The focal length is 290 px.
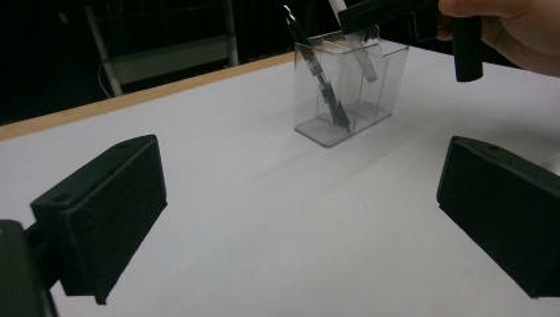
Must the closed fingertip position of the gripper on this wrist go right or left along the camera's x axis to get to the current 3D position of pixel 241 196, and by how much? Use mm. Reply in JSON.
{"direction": "left", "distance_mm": 45}

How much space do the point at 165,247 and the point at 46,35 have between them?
67.46 inches

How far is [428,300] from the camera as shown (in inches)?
6.97

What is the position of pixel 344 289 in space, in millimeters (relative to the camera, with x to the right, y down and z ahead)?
(41, 85, 184)

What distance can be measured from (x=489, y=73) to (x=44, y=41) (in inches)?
71.80

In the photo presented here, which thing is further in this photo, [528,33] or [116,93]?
[116,93]

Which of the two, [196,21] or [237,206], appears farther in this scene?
[196,21]

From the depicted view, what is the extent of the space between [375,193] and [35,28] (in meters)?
1.80

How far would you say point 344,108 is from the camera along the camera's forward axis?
298 millimetres

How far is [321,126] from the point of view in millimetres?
313

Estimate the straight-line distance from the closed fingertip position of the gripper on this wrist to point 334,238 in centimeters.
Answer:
12.5

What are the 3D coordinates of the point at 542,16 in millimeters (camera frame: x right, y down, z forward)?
(211, -115, 230)

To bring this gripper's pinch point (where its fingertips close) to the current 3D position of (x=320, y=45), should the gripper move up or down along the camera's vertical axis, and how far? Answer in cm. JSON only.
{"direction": "up", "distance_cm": 12.5}

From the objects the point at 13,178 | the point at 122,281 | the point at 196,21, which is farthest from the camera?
the point at 196,21

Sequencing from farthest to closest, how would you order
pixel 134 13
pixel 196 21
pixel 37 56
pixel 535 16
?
pixel 196 21 > pixel 134 13 > pixel 37 56 > pixel 535 16

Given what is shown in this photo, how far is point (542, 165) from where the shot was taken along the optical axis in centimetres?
28.2

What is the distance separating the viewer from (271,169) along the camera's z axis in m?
0.29

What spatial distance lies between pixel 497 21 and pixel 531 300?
24.5 cm

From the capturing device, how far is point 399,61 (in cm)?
32.3

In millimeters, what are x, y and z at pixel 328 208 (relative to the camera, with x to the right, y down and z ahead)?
(41, 42, 244)

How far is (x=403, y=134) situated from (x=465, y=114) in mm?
107

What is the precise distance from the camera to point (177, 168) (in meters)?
0.29

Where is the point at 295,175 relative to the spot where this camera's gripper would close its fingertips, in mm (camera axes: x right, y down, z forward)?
(5, 14, 169)

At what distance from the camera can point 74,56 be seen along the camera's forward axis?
1475 millimetres

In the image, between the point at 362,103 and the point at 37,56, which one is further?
the point at 37,56

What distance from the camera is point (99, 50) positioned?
1.46 metres

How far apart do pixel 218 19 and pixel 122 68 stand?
0.88 meters
